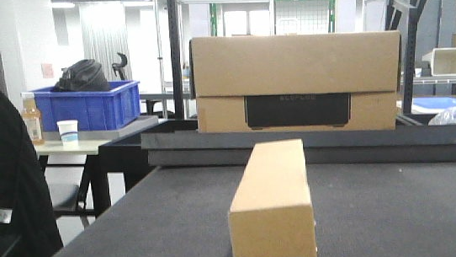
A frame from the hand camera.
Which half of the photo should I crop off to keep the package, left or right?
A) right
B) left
B

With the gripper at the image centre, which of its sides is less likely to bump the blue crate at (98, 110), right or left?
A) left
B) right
B

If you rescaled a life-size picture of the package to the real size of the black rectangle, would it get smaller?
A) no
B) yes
B

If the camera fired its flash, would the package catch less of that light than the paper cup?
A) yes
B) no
B

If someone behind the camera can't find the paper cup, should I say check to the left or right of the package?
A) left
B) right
A

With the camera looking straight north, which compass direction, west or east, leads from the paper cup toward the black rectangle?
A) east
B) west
A

